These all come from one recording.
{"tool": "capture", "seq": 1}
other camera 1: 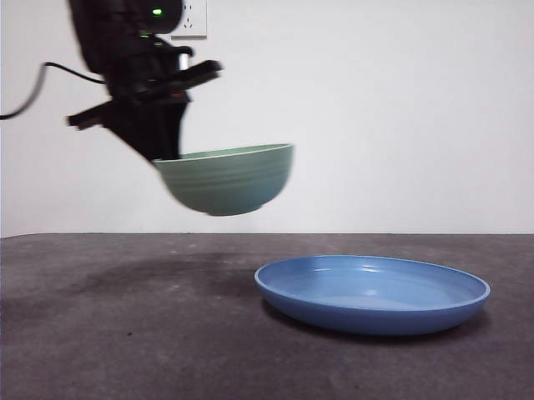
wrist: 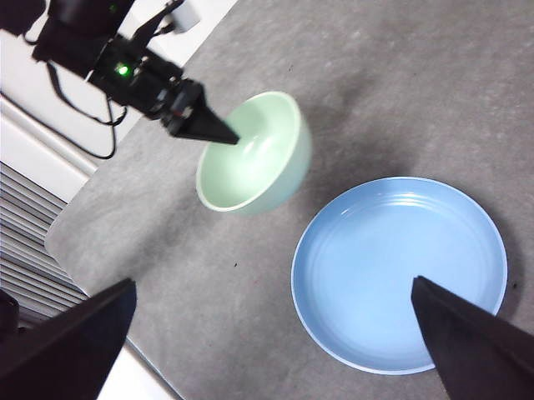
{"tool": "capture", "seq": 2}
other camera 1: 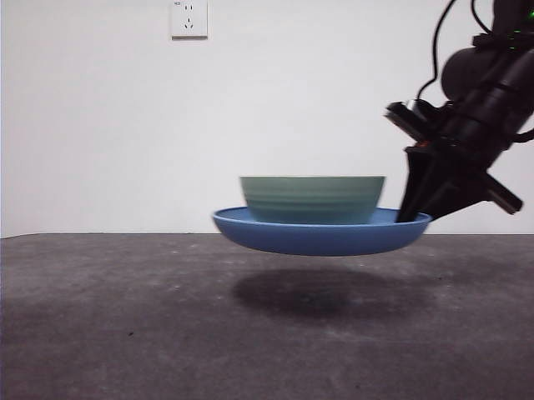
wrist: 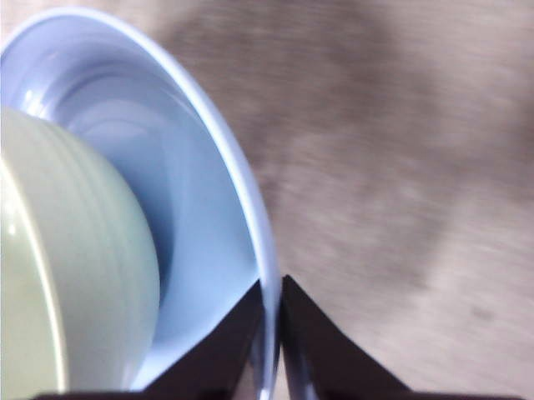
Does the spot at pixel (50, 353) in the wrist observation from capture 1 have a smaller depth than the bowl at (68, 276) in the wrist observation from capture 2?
yep
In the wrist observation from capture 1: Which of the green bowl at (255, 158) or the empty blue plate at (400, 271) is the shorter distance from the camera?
empty blue plate
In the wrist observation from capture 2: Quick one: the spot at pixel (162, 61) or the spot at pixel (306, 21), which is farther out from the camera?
spot at pixel (306, 21)
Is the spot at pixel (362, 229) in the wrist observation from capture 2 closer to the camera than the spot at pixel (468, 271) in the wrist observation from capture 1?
yep
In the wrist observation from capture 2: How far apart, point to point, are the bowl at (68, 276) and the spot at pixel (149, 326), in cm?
4.3
